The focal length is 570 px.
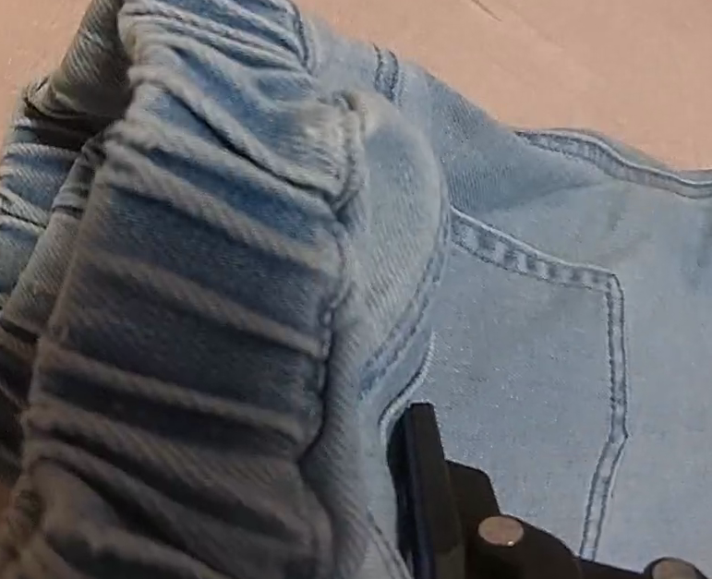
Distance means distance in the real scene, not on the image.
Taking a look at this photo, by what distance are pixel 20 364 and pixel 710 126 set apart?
378mm

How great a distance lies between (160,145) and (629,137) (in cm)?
23.1

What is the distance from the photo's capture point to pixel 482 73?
0.19 metres

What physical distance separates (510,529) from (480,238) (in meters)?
0.10

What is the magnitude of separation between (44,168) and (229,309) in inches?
2.40

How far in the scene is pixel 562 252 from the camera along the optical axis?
175mm

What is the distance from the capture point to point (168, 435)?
0.06m

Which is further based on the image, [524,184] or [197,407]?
[524,184]

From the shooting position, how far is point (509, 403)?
0.15m

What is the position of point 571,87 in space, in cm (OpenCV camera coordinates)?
(9.2, -8.7, 22.1)

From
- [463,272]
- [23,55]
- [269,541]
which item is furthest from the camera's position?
[463,272]

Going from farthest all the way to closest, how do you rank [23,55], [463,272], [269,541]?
1. [463,272]
2. [23,55]
3. [269,541]

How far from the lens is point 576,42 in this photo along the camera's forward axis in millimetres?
240

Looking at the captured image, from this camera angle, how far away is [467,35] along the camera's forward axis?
196 mm

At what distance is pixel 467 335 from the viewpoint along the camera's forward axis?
14.9 centimetres

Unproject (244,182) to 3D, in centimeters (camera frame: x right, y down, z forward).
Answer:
(-1.4, -1.3, 6.8)

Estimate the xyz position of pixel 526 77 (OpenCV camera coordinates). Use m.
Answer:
(0.067, -0.084, 0.206)

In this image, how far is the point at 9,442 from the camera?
0.268 ft

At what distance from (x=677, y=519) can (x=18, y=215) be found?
0.744 ft

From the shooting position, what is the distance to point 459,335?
148 millimetres

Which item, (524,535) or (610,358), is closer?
(524,535)

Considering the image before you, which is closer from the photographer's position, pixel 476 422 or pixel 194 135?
pixel 194 135
